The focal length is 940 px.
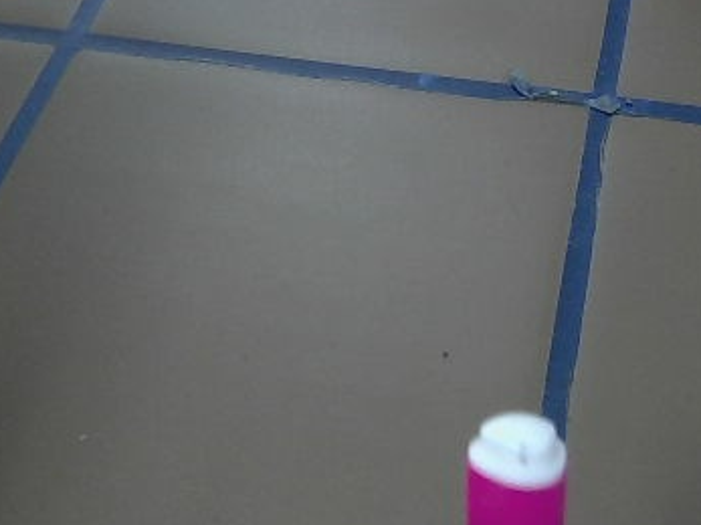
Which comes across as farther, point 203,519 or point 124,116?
point 124,116

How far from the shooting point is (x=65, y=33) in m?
0.454

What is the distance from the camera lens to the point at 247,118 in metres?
0.414

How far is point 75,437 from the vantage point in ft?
1.119

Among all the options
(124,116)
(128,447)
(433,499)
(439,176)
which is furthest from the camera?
(124,116)

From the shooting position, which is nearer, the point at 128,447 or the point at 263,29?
the point at 128,447

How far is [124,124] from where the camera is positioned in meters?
0.420

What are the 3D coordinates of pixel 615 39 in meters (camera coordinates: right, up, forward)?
(0.120, 0.101, 0.416)

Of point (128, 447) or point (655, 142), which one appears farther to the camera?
point (655, 142)

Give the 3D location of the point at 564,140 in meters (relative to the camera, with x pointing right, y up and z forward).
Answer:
(0.090, 0.052, 0.388)

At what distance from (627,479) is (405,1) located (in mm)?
248

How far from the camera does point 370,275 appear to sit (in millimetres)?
363

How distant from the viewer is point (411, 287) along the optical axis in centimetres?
35.8

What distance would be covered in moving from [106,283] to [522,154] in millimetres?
174

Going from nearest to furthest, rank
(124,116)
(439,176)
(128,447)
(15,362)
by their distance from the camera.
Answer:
(128,447)
(15,362)
(439,176)
(124,116)

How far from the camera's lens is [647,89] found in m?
0.398

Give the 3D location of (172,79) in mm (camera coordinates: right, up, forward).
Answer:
(-79, 82, 431)

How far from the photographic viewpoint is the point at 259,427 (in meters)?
0.335

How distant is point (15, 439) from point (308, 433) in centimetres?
10.3

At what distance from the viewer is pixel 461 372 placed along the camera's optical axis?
33.7 cm

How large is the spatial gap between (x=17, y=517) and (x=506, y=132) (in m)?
0.236

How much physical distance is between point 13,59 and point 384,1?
0.173 metres
